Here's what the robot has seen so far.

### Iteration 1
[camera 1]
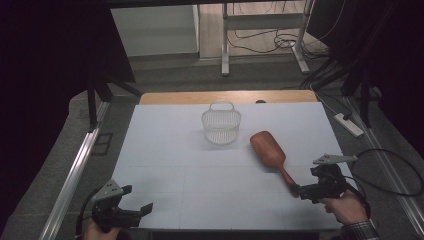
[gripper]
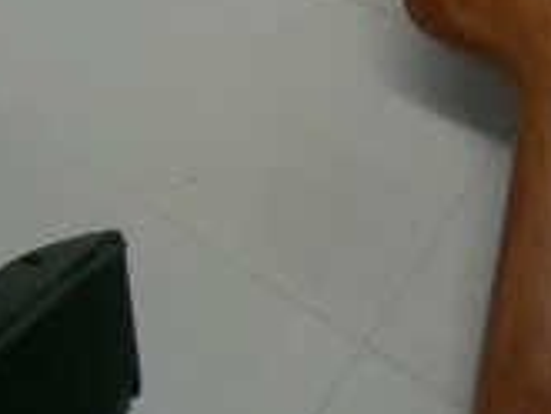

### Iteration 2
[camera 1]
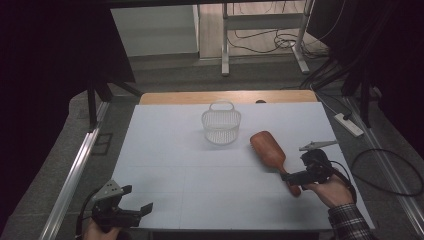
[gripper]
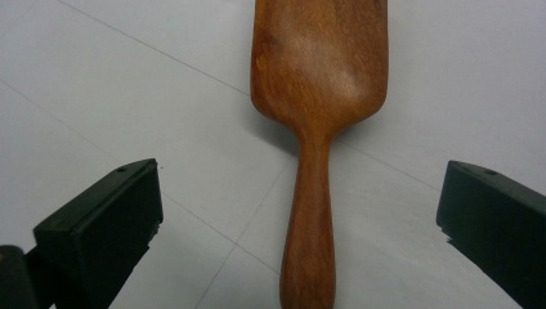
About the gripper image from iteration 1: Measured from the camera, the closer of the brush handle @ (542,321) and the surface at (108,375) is the surface at (108,375).
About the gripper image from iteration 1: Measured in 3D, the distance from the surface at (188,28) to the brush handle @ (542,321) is 16 centimeters.
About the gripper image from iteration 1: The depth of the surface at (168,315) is 21 centimeters.
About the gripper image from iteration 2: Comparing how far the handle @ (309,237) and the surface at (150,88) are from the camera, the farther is the surface at (150,88).
